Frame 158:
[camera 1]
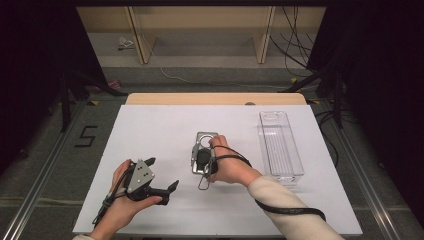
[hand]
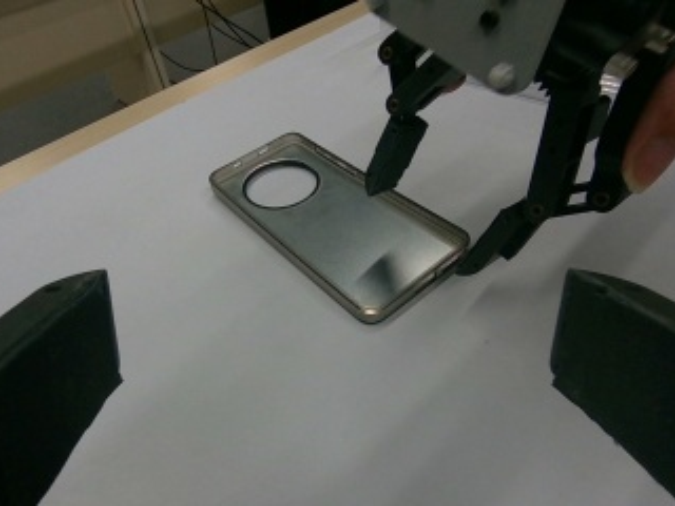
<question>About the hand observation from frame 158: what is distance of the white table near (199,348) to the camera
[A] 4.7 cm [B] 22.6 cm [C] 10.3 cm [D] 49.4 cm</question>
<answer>B</answer>
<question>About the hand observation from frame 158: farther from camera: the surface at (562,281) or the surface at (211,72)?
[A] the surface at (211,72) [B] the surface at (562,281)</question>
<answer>A</answer>
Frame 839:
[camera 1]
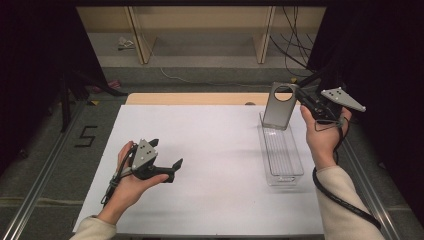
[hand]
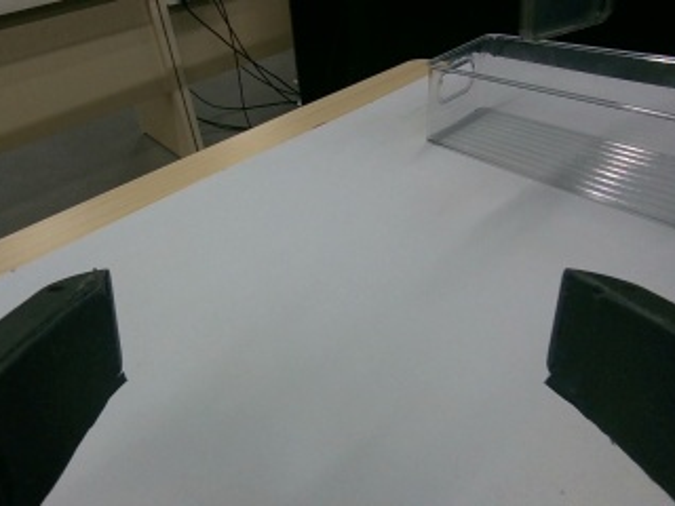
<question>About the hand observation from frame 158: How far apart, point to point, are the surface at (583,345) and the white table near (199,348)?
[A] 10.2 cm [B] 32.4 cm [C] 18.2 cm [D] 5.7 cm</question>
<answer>C</answer>
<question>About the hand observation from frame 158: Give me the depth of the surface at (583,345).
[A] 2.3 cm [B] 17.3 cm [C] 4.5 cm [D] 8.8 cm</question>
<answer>D</answer>
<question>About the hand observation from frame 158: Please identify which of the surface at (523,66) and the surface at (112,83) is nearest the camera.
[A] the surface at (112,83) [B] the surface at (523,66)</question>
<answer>B</answer>
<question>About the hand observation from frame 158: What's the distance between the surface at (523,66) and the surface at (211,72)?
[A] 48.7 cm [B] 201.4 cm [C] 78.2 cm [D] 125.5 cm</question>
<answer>A</answer>
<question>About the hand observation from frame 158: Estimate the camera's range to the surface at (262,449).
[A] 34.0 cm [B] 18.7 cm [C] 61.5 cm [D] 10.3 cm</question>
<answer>B</answer>
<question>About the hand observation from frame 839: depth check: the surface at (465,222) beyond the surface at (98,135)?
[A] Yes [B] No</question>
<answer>B</answer>
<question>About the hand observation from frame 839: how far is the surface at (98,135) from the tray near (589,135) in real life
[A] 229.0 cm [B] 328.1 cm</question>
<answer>A</answer>
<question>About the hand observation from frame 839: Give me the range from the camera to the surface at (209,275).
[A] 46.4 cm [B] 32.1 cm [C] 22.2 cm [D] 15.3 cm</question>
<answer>B</answer>
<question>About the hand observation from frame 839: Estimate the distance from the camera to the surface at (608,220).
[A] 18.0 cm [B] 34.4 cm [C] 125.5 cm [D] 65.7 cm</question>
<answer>B</answer>
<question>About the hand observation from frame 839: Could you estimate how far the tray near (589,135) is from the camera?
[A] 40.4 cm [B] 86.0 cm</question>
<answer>A</answer>
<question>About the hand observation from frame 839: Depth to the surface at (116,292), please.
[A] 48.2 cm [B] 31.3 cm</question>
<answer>B</answer>
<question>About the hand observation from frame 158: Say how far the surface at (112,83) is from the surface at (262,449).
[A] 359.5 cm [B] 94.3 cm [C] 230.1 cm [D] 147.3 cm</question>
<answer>C</answer>
